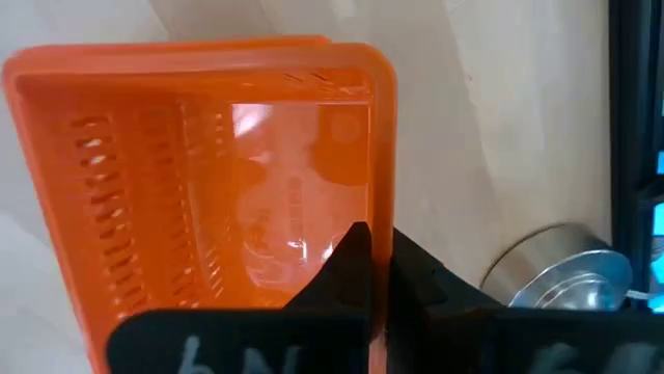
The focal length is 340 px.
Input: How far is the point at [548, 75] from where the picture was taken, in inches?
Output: 8.4 in
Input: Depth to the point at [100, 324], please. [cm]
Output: 13.5 cm
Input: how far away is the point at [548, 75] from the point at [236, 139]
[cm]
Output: 20.1 cm
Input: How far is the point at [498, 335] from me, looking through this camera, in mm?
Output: 34 mm
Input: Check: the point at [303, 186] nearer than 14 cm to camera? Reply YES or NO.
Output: NO
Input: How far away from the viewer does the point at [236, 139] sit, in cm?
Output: 19.1 cm
